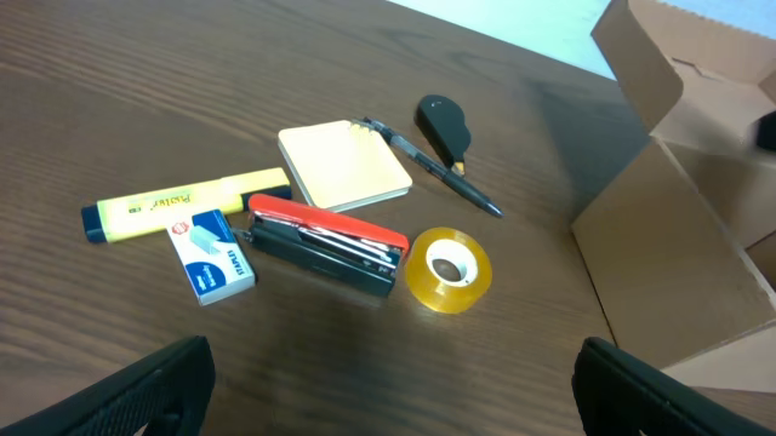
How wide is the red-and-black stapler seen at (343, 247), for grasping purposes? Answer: About 4 cm
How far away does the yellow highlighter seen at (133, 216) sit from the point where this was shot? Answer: About 22 cm
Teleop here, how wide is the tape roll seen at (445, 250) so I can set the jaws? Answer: About 5 cm
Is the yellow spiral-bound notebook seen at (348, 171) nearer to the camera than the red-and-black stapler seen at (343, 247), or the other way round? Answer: The red-and-black stapler
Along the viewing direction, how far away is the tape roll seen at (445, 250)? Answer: About 26 cm
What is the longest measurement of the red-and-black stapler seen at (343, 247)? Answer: About 9 cm
